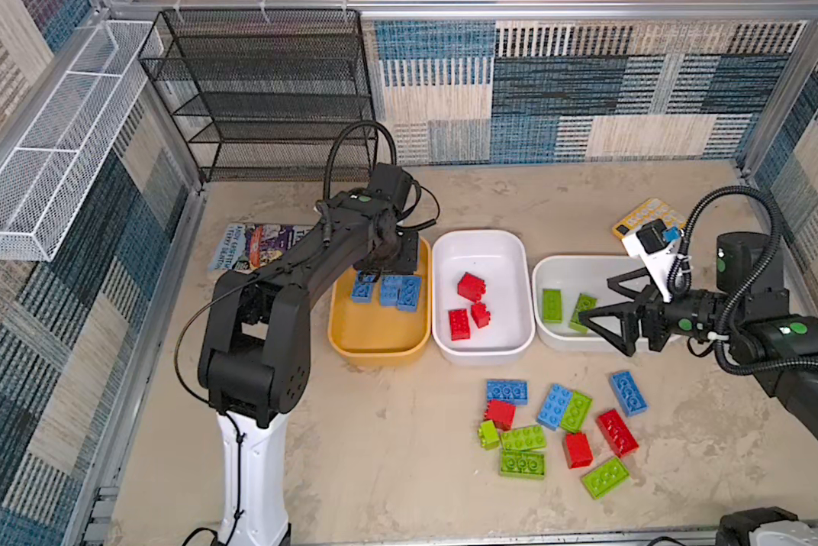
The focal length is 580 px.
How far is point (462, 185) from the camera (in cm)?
121.3
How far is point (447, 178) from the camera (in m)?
1.23
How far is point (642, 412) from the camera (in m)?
0.89
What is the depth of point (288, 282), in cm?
57.3
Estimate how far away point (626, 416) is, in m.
0.89
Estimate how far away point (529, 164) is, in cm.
128.2
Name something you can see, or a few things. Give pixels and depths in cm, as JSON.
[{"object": "green lego plate", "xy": [607, 476], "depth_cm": 83.0}, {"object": "red lego brick flat", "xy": [460, 320], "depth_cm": 97.9}]
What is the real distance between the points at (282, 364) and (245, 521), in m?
0.20
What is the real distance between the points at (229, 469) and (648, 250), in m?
0.52
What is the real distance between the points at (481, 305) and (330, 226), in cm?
40.1
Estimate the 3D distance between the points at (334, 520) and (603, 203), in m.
0.76
